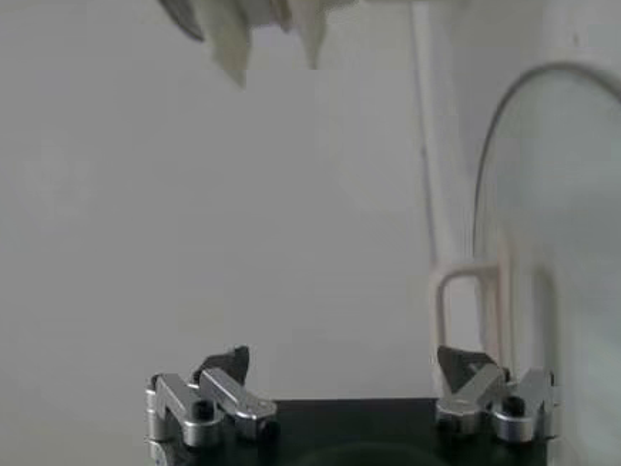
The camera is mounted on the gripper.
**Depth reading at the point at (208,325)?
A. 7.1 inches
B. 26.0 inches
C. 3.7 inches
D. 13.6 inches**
B

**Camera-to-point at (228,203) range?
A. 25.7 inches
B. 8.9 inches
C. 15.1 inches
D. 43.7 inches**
A

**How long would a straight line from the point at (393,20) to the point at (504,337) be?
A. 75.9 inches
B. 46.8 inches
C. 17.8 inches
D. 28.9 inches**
C

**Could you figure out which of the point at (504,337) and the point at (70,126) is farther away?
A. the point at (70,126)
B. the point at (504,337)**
A

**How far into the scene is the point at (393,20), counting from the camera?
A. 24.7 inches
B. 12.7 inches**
A

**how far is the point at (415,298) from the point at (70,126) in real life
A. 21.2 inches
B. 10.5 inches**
A

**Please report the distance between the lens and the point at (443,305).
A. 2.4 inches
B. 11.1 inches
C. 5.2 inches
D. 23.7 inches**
D

